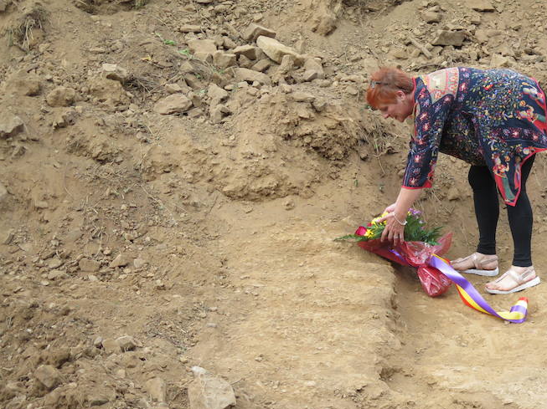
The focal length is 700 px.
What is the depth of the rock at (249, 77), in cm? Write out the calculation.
Edges: (233, 71), (271, 80)
True size ≈ 28.2 cm
Size in pixels = √((271 − 233)² + (80 − 71)²) = 39 px
Distance = focal length × true size / size in pixels = 700 × 28.2 / 39 = 506.2 cm
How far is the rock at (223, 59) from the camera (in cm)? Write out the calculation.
Edges: (212, 59), (236, 59)
True size ≈ 17.8 cm
Size in pixels = 236 − 212 = 24 px
Distance = focal length × true size / size in pixels = 700 × 17.8 / 24 = 519.2 cm
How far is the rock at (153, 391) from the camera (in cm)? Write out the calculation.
Edges: (155, 377), (155, 402)
True size ≈ 10.1 cm
Size in pixels = 402 − 377 = 25 px
Distance = focal length × true size / size in pixels = 700 × 10.1 / 25 = 282.8 cm
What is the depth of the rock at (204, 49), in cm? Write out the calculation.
Edges: (188, 49), (217, 49)
True size ≈ 21.4 cm
Size in pixels = 217 − 188 = 29 px
Distance = focal length × true size / size in pixels = 700 × 21.4 / 29 = 516.6 cm
